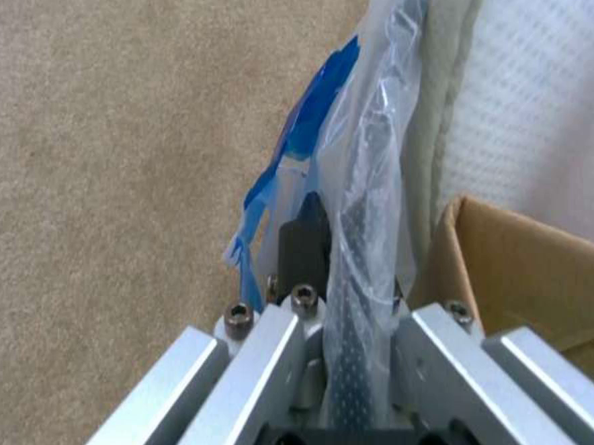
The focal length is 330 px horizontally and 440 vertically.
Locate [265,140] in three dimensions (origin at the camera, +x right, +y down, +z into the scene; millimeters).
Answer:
(-43, -83, 445)

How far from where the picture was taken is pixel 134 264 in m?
0.354

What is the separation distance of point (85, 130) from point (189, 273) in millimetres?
177

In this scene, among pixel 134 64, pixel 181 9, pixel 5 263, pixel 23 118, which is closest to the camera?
pixel 5 263

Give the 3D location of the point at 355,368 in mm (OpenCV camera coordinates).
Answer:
(17, 31, 94)

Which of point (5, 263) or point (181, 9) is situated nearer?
point (5, 263)

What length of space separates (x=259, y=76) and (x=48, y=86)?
10.23 inches

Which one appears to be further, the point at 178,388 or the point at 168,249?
the point at 168,249

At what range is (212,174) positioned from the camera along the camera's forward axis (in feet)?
1.341

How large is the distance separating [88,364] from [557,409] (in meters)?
0.368

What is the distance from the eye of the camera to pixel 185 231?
38.0 centimetres

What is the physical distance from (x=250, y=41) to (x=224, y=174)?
0.559 ft

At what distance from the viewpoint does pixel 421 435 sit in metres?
0.064

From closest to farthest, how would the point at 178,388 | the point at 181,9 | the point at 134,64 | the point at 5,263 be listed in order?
the point at 178,388 → the point at 5,263 → the point at 134,64 → the point at 181,9

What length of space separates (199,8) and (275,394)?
491 millimetres

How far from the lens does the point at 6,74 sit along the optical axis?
1.217 ft

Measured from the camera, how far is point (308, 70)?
49.6cm

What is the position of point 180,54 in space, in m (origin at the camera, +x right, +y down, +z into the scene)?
(-0.158, -0.172, 0.441)

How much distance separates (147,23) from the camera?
17.31 inches

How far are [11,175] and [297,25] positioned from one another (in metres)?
0.402

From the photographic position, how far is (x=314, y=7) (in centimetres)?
53.6

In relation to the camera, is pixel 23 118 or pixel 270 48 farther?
pixel 270 48

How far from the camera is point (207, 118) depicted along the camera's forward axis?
428 mm
